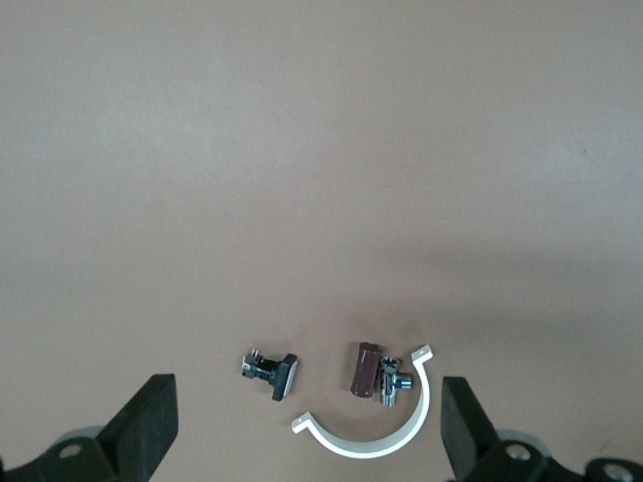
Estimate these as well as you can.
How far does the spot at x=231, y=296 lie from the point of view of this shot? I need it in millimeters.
565 millimeters, roughly.
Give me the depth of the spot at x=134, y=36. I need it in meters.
Maybe 0.526 meters.
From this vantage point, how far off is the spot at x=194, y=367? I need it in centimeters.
Estimated at 57.8 centimeters.
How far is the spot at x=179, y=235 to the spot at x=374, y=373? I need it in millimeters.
Approximately 291 millimeters.
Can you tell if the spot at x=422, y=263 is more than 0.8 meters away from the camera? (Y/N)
N
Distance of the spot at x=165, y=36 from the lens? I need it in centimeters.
Close to 52.5 centimeters.
